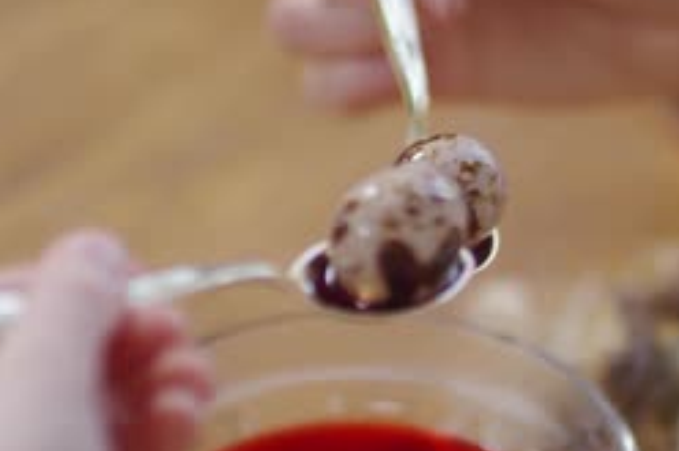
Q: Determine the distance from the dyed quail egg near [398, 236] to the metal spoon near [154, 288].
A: 2.1 inches.
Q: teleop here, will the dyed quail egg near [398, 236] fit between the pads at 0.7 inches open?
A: No.
